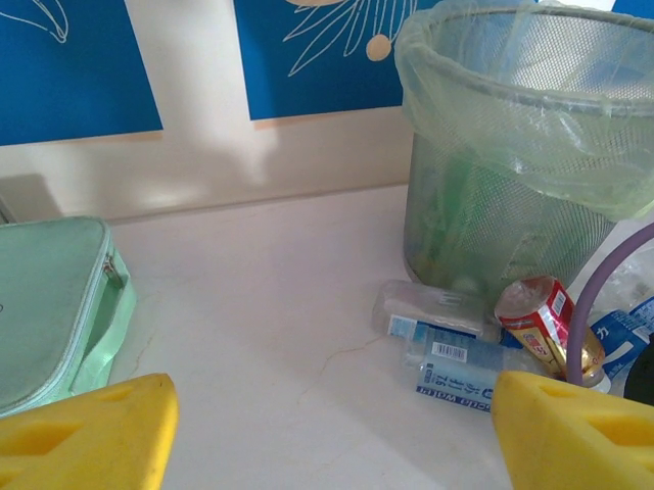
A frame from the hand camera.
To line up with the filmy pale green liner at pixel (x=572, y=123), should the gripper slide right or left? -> Right
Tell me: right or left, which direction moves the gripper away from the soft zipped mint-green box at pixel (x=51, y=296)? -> Right
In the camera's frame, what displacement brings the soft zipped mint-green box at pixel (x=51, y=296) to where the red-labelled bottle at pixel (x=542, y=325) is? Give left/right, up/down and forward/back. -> 46.9 centimeters right, 2.1 centimeters down, 3.8 centimeters back
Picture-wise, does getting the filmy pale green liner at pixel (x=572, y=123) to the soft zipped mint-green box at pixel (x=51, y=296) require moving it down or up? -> Down
